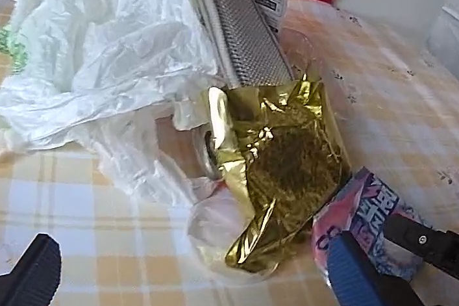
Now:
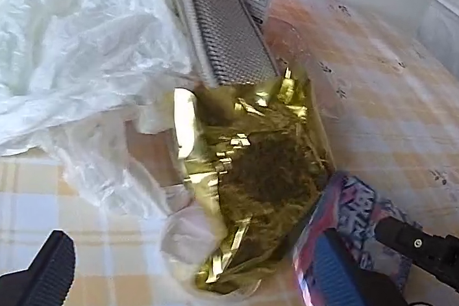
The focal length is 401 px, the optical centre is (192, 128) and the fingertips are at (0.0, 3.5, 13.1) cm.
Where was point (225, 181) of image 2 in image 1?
[253, 169]
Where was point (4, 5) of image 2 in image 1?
[46, 12]
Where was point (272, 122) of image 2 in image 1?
[292, 118]
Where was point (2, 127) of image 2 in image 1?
[53, 119]
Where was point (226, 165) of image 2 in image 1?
[254, 155]
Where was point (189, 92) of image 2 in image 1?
[220, 91]
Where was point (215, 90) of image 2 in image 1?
[241, 90]
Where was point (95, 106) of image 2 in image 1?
[138, 102]
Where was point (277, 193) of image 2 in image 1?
[297, 183]
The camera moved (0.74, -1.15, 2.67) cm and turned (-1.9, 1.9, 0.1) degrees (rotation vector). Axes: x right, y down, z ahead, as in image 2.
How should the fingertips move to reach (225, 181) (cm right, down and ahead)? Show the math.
Match in image 1: (253, 169)
Lens distortion: small
Without the rotation = (253, 169) rotated by (1.9, -1.9, -0.1) degrees = (239, 155)
Disparity in y = 155 − 181 = -26 px
Pixels from centre = 155 − 128 = 27 px
Depth = (focal length × move down − pixels from centre × move ahead) ÷ disparity = (401 × (-1.15) − 27 × 2.67) ÷ (-26) = (-461.15 − 72.09) ÷ (-26) = -533.24 ÷ (-26) = 20.5 cm
Right of the camera = (x − centre x) × depth ÷ focal length = (225 − 192) × 20.5 ÷ 401 = 1.7 cm
Down from the camera = (y − centre y) × depth ÷ focal length = (181 − 128) × 20.5 ÷ 401 = 2.7 cm
From the fingertips = (right, down, depth) − fingertips = (1.7, 2.7, 20.5) − (0.0, 3.5, 13.1) = (1.7, -0.8, 7.4) cm
If I closed now, would that point be between the fingertips? no
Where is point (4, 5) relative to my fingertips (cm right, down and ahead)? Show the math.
Match in image 1: (46, 12)
Lens distortion: too large to triangulate
Estimated depth ≈ 22.6 cm
Right of the camera ≈ -11.9 cm
Down from the camera ≈ -7.8 cm
From the fingertips = (right, down, depth) − fingertips = (-11.9, -7.8, 22.6) − (0.0, 3.5, 13.1) = (-11.9, -11.3, 9.5) cm
If I closed now, would that point be between the fingertips? no
